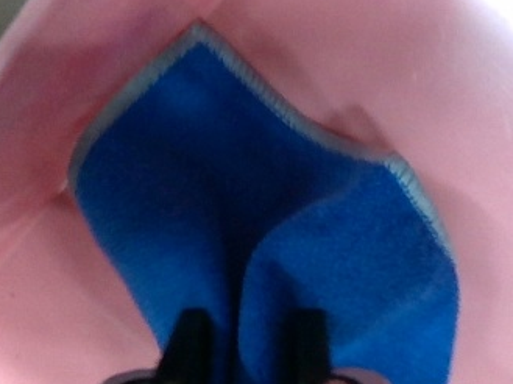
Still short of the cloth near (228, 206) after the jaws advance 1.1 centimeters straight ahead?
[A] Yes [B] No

A

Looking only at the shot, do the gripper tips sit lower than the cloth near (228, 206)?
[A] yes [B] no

A

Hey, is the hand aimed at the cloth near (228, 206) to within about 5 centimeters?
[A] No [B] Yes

B

